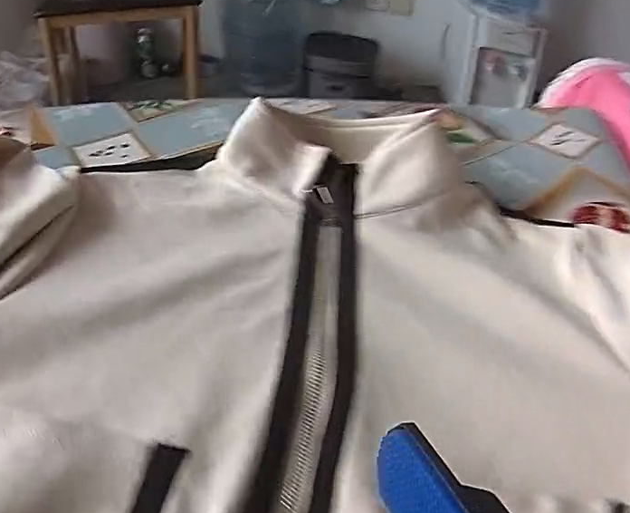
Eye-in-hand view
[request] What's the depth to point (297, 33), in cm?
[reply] 175.5cm.
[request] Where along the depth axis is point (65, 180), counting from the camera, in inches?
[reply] 15.3in.
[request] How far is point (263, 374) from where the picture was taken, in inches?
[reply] 11.8in.
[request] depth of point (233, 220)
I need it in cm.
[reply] 40.3cm.
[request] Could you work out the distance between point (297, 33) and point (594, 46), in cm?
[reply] 112.0cm.
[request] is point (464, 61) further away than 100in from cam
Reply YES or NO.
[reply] NO.
